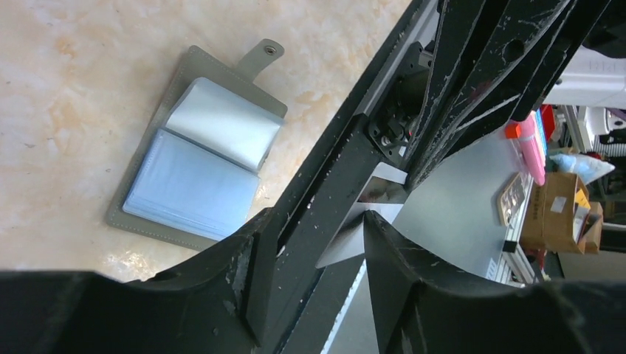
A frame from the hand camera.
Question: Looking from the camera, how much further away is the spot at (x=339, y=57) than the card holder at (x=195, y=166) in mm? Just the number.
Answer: 136

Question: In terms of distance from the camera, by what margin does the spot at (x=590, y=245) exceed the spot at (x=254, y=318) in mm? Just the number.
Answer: 2932

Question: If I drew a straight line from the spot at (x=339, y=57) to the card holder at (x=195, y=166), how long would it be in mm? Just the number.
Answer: 231

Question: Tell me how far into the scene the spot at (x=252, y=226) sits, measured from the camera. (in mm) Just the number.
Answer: 117

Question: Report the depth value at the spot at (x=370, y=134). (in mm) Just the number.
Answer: 416

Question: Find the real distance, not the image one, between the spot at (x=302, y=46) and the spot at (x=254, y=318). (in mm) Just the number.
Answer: 319

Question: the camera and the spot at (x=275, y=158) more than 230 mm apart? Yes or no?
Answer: Yes.

